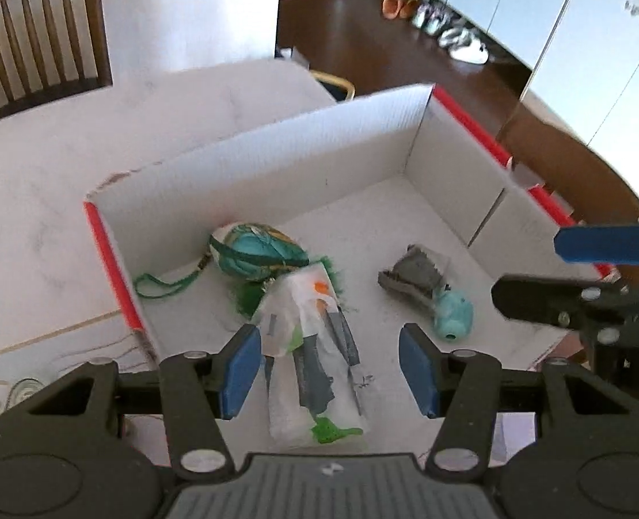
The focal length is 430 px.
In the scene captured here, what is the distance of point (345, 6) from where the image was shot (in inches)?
84.21

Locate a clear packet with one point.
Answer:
(312, 354)

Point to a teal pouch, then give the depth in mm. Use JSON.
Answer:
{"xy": [258, 251], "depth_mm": 278}

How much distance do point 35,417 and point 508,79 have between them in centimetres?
231.9

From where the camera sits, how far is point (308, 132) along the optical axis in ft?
0.980

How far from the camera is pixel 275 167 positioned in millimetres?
309

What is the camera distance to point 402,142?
1.224ft

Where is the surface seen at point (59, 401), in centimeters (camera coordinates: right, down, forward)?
(-5.6, 3.2, 7.8)

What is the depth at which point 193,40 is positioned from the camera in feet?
3.643

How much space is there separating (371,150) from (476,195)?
97mm

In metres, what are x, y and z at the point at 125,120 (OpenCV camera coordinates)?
(-0.210, -0.147, 0.415)

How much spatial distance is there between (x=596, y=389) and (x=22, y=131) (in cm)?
53.8

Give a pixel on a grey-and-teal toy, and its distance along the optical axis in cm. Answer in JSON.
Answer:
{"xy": [428, 297], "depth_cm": 31.2}

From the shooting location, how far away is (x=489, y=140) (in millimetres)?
299

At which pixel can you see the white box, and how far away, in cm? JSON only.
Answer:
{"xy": [278, 147], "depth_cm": 29.4}

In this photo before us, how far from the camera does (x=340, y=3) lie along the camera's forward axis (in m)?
2.153

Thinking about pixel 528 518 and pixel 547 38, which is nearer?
pixel 528 518

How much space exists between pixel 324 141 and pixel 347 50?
180.0 centimetres

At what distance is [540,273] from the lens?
307 mm

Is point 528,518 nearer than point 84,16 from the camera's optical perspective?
Yes

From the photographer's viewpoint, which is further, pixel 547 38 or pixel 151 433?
pixel 547 38
